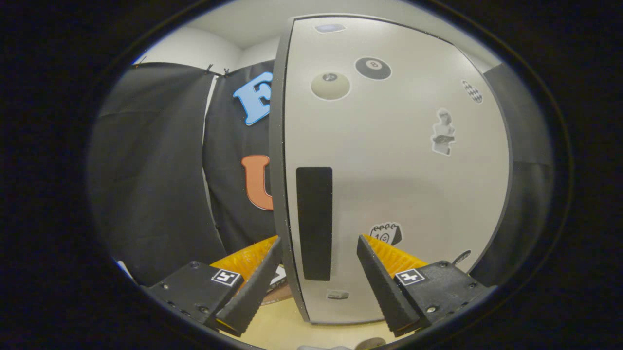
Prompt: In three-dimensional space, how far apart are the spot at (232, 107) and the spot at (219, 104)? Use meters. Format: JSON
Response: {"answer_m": 0.135}

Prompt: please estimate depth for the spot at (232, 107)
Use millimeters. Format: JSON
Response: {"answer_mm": 778}

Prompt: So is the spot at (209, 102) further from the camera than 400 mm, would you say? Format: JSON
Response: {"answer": true}

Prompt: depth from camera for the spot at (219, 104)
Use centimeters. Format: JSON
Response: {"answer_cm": 77.9}

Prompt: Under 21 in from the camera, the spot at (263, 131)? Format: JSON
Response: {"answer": false}

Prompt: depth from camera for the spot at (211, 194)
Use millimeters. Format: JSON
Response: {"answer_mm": 809}

